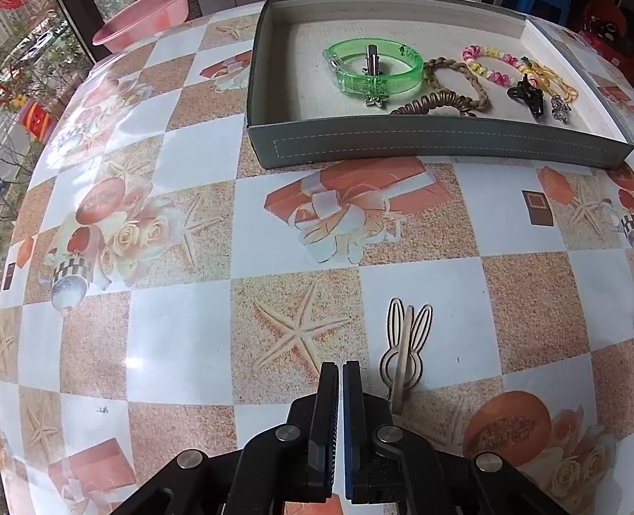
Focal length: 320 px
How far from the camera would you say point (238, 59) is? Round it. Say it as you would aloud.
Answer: twenty-five centimetres
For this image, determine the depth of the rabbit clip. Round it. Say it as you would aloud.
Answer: fourteen centimetres
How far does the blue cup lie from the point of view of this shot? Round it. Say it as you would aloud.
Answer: not found
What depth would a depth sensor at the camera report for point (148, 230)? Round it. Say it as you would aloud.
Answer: eighteen centimetres
